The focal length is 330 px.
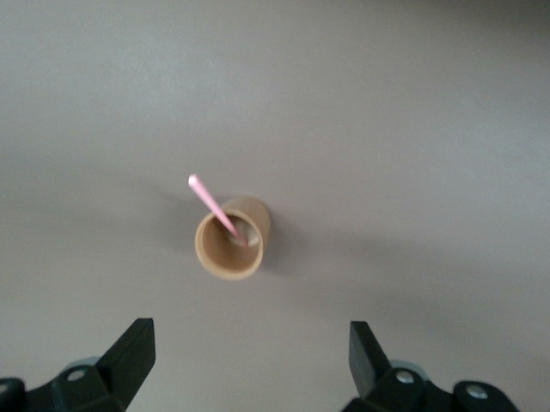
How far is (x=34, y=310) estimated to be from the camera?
1.797 feet

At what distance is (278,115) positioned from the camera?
0.478 m

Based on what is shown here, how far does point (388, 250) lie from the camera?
0.507 meters

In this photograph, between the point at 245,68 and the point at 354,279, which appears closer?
the point at 245,68

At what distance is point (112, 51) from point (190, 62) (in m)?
0.114

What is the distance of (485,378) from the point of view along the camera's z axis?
0.539 m

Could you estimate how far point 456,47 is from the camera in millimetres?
454

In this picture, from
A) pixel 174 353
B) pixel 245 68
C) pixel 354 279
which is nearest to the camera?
pixel 245 68

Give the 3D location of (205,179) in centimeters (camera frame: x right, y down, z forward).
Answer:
(-10.7, -4.1, 49.9)

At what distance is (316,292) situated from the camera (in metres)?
0.524

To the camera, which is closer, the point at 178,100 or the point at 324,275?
the point at 178,100

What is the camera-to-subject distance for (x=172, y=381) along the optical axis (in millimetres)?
562

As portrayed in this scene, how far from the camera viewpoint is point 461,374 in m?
0.540

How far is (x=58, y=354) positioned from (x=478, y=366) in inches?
27.60

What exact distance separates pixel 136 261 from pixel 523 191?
598 mm

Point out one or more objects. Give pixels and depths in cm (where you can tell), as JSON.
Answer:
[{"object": "tan-brown cup", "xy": [229, 239]}, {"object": "chopstick", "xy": [215, 206], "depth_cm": 35.5}]

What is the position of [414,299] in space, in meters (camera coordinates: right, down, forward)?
(0.216, 0.144, 0.520)

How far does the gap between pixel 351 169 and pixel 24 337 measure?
608 millimetres
